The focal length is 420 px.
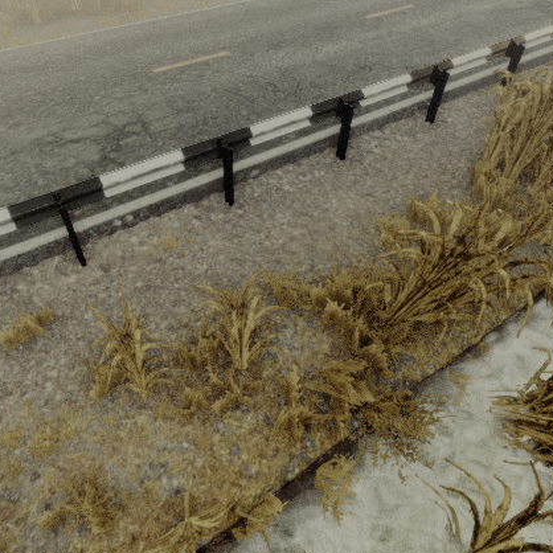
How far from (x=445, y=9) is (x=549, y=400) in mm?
10635

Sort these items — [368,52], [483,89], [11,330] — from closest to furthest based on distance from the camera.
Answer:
[11,330]
[483,89]
[368,52]

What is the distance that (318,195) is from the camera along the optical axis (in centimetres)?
589

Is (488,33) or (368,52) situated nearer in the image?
(368,52)

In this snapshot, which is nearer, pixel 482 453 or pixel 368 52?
pixel 482 453

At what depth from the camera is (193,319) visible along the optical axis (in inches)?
174

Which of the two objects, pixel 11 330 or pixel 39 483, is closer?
pixel 39 483

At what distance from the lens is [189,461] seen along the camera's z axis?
358cm

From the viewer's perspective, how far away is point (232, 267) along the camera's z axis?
4.92 meters

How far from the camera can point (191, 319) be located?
4427 millimetres

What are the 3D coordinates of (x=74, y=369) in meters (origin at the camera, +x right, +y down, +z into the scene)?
(-1.93, 0.87, 3.98)

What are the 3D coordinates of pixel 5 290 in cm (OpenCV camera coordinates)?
(-302, 15, 447)

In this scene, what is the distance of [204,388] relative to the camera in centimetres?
371

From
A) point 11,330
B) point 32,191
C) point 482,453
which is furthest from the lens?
point 32,191

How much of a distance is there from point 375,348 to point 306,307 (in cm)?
81

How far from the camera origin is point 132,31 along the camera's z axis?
966 centimetres

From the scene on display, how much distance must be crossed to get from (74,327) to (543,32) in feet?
31.4

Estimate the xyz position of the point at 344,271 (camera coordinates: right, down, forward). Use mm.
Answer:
(710, -80, 4711)

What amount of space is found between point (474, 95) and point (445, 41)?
230 cm

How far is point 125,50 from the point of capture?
8.61 metres

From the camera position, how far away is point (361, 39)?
928cm

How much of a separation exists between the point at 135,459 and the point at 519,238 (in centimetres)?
343

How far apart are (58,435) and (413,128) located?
21.8 ft
